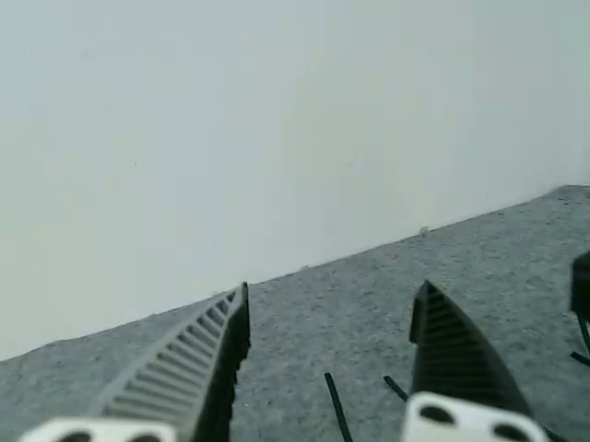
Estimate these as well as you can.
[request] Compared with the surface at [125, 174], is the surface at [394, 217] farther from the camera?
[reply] yes
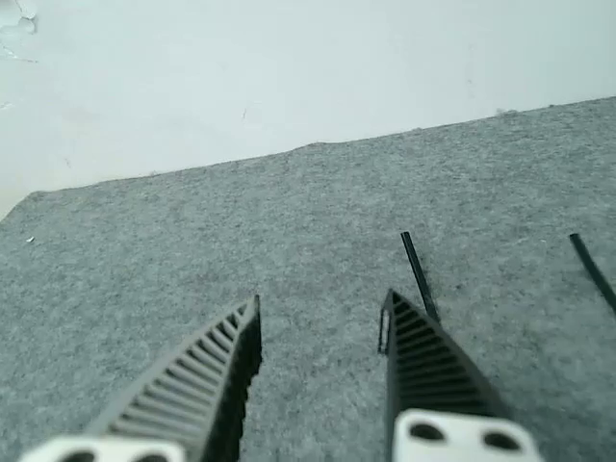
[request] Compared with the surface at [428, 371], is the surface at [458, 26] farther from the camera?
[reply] yes
